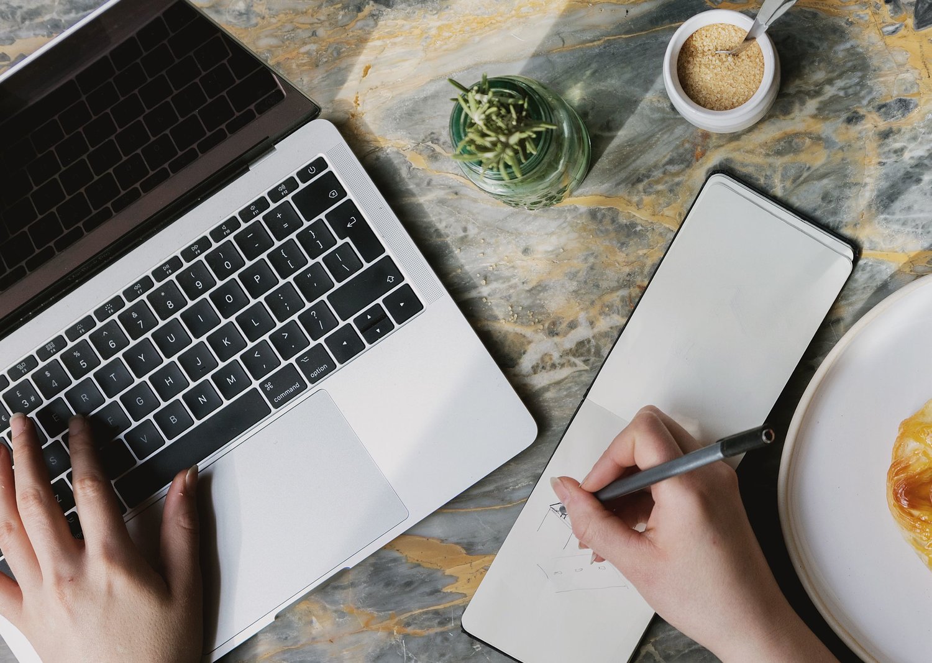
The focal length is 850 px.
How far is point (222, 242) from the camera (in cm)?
49.0
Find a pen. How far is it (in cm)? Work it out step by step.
Pixel: (688, 461)
Endpoints: (596, 497), (772, 430)
Span in pixels = √((772 − 596)² + (497 − 430)²) = 188 px
Physical span ≈ 8.4 cm
Distance = focal length × physical span ÷ span in pixels = 850 × 8.4 ÷ 188 = 38.0 cm
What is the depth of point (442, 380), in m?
0.475
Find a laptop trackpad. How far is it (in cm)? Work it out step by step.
Pixel: (286, 514)
Endpoints: (206, 650), (351, 430)
Span in pixels = √((351 − 206)² + (650 − 430)²) = 263 px
Physical span ≈ 14.9 cm
Distance = focal length × physical span ÷ span in pixels = 850 × 14.9 ÷ 263 = 48.2 cm
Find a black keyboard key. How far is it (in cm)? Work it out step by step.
Pixel: (193, 447)
Endpoints: (122, 495), (264, 400)
Span in pixels = √((264 − 122)² + (495 − 400)²) = 171 px
Physical span ≈ 9.7 cm
Distance = focal length × physical span ÷ span in pixels = 850 × 9.7 ÷ 171 = 48.2 cm
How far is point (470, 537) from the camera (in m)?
0.495
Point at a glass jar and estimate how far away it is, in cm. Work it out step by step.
Pixel: (549, 156)
Endpoints: (514, 76), (547, 206)
Span in pixels = √((547 − 514)² + (206 − 76)²) = 134 px
Physical span ≈ 7.0 cm
Distance = focal length × physical span ÷ span in pixels = 850 × 7.0 ÷ 134 = 44.4 cm
